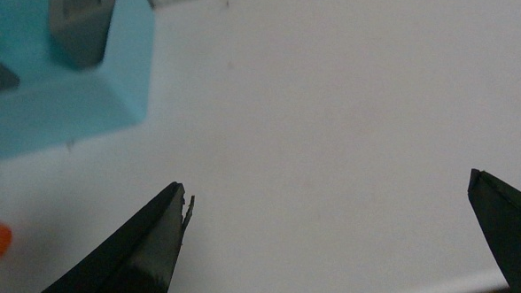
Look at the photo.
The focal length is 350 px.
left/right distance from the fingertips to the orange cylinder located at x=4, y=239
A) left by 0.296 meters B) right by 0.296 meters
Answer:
A) left by 0.296 meters
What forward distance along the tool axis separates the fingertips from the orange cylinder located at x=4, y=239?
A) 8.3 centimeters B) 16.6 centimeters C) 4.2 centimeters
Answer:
B) 16.6 centimeters
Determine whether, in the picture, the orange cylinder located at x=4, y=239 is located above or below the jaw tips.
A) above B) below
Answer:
B) below
